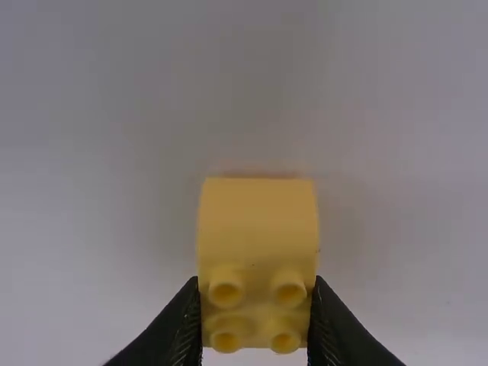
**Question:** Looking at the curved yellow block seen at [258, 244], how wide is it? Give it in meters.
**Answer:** Roughly 0.032 m.

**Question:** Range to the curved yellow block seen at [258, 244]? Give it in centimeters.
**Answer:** Roughly 8.1 cm.

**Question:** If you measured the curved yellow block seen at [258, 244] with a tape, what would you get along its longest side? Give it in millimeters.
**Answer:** My estimate is 50 mm.

